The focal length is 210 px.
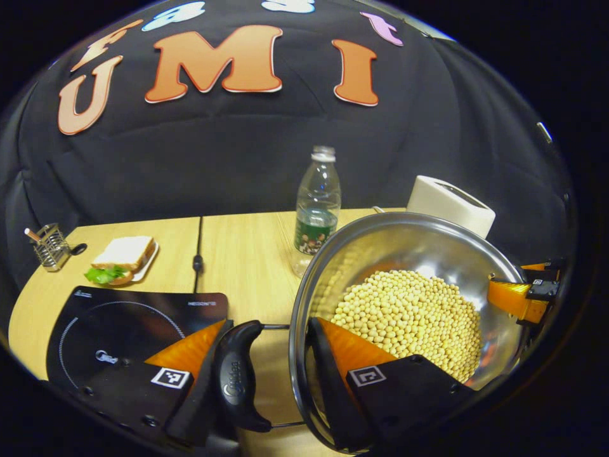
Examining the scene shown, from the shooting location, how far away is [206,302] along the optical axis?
21.5cm

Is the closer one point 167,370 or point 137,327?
point 167,370

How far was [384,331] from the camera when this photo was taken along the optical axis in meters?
0.152

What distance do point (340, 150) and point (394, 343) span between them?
53.9 cm

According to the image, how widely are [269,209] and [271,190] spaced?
2.87 inches

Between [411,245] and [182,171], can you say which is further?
[182,171]

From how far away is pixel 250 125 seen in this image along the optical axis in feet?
1.424

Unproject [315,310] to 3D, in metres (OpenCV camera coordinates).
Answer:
(0.011, 0.074, 0.151)

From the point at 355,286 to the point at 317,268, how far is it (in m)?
0.083

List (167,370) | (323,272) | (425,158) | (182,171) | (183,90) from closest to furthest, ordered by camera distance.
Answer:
(167,370) → (323,272) → (183,90) → (182,171) → (425,158)

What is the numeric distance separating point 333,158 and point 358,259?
14.9 centimetres

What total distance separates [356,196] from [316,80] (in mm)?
429

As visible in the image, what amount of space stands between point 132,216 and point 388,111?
2.973ft

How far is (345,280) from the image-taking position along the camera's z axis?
19.3cm

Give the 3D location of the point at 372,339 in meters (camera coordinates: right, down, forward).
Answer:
(0.066, 0.110, 0.148)

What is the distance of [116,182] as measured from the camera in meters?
0.393

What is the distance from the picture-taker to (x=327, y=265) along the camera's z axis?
0.153 m

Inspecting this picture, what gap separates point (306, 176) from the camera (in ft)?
0.887

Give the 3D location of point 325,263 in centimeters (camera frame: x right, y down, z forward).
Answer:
(1.6, 3.0, 15.1)

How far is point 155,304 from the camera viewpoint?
0.619ft

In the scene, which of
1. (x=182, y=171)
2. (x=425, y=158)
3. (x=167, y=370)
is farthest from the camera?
(x=425, y=158)

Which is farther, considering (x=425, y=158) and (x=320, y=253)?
(x=425, y=158)

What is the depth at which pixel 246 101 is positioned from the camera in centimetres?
38.8
